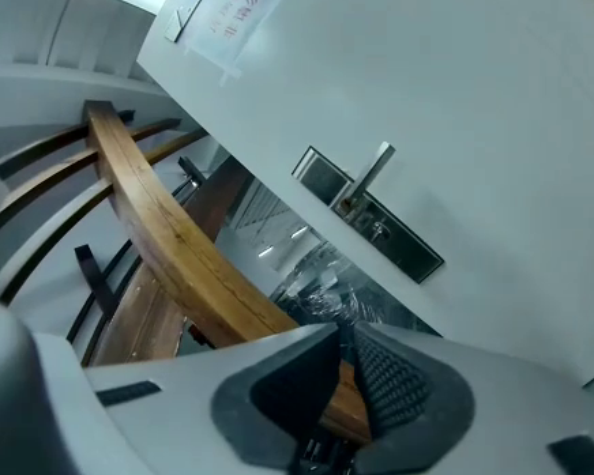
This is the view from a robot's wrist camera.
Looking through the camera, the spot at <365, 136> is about 29 cm away.
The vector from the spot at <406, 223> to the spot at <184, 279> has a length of 55 cm.
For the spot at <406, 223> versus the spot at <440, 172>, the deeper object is the spot at <406, 223>.
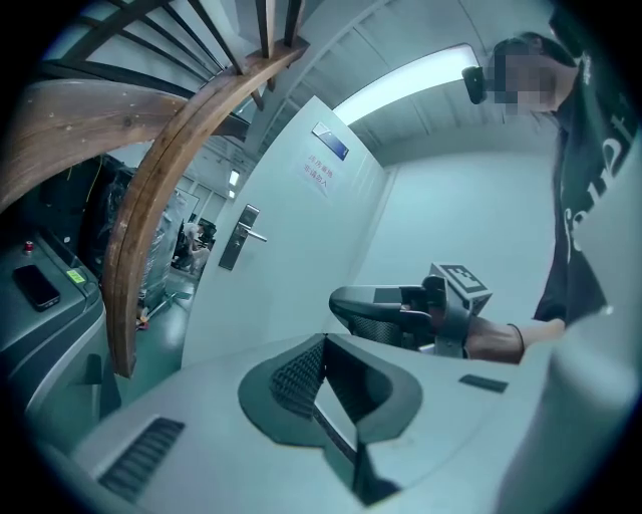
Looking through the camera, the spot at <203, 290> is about 61 cm away.
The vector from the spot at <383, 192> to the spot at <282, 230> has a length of 93 cm.
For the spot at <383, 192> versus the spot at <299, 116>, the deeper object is the spot at <383, 192>.
